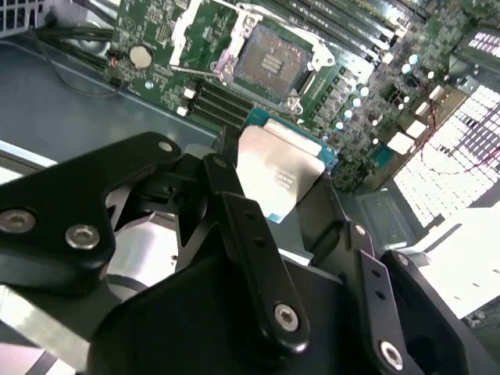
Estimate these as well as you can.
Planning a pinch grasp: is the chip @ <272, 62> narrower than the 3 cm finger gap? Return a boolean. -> false
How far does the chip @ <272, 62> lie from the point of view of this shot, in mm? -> about 291 mm
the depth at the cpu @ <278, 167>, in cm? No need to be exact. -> about 15 cm
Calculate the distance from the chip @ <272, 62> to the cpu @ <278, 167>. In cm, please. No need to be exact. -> about 18 cm
